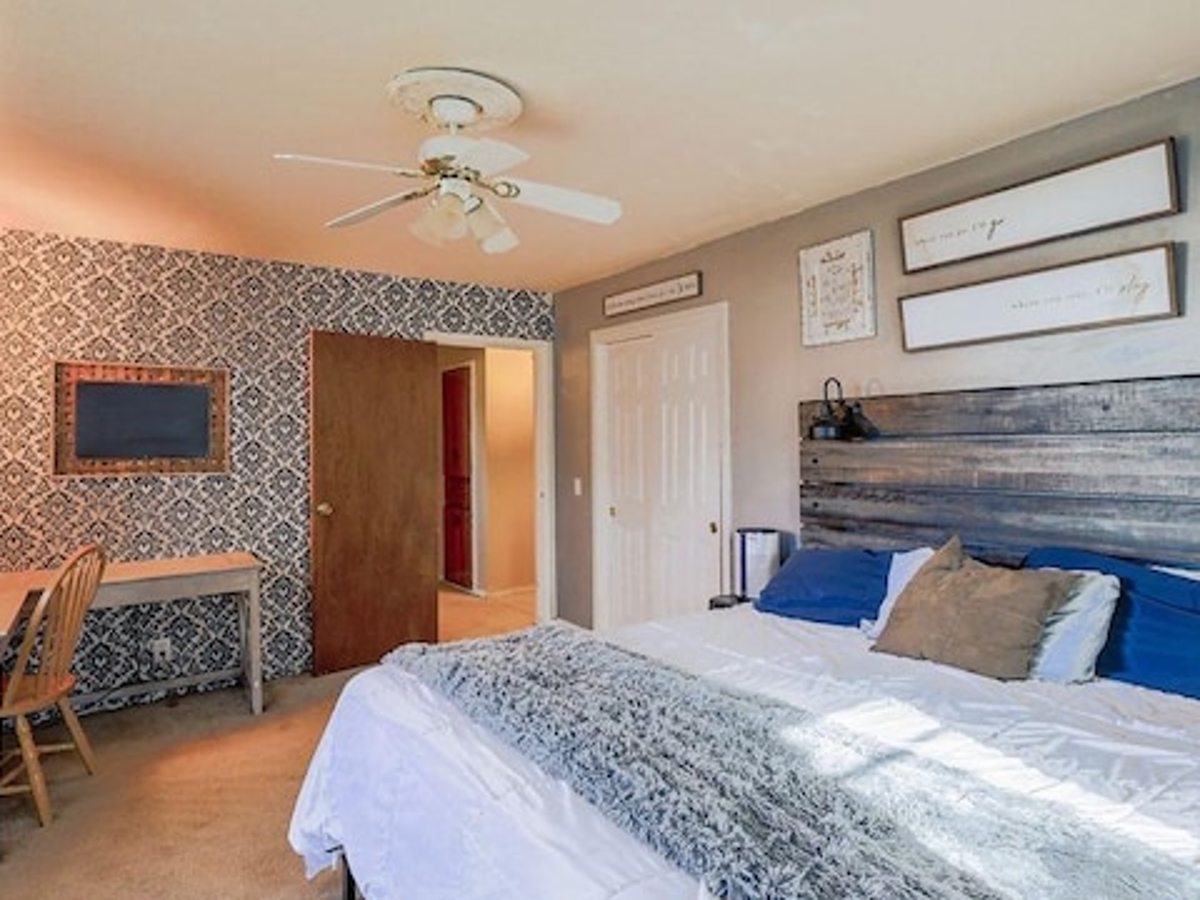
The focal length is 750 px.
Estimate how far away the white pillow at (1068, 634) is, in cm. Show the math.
Endpoints: (1095, 571), (1060, 684)
True span ≈ 33.7 cm
Span in the image = √((1095 − 1060)² + (684 − 571)²) = 118 px
Depth = focal length × true span ÷ span in the image = 750 × 33.7 ÷ 118 = 214.2 cm
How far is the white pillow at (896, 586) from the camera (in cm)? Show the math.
Endpoints: (924, 546), (864, 635)
True span ≈ 40.0 cm
Span in the image = √((924 − 864)² + (635 − 546)²) = 107 px
Depth = focal length × true span ÷ span in the image = 750 × 40.0 ÷ 107 = 280.4 cm
